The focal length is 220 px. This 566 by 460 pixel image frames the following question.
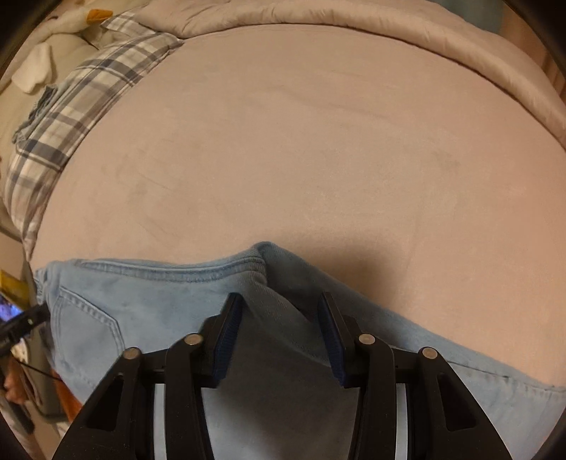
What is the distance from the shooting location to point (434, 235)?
0.122 metres

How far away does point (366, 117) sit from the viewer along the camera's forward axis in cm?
16.6

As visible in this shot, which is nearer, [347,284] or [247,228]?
[347,284]

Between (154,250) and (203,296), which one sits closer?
(203,296)

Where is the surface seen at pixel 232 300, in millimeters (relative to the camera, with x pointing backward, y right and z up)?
(-102, -24, -29)

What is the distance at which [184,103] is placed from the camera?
0.223 m

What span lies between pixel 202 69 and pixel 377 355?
421 millimetres

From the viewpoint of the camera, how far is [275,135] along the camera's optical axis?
17.0cm

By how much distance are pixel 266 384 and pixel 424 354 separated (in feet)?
0.293

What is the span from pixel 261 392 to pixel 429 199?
171 mm

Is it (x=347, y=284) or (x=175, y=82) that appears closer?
(x=347, y=284)

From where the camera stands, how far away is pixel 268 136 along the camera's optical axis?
171 millimetres

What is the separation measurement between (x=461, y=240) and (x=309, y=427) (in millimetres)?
159

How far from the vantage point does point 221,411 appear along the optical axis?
0.104m

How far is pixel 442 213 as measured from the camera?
126 millimetres

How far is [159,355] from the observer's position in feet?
0.222

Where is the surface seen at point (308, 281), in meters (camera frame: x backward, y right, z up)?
(-0.118, 0.014, -0.021)
